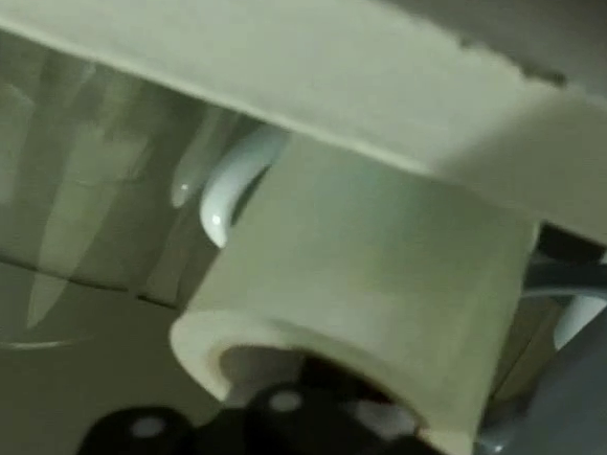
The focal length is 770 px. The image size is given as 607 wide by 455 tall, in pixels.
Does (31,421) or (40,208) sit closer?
(40,208)

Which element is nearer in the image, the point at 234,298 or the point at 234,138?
the point at 234,298

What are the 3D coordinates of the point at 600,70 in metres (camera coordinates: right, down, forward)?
(0.048, -0.025, 0.119)

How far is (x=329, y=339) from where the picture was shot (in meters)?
0.128

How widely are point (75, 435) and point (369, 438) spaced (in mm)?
315

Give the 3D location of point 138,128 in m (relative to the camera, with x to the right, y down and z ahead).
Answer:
(-0.038, -0.023, 0.189)

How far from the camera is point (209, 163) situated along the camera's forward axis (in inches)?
7.94

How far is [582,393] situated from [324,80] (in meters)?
0.136

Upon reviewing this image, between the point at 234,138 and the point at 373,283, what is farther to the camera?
the point at 234,138

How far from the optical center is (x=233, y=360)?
5.74 inches

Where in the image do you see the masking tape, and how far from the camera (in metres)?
[374,266], 0.132 metres

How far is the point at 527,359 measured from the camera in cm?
52.0

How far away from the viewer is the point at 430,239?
0.135 m

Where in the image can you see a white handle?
(232, 192)

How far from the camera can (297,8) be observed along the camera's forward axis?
0.095 meters

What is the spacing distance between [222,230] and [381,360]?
0.291 ft

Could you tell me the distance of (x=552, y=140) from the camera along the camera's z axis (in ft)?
0.339

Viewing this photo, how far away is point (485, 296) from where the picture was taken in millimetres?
138
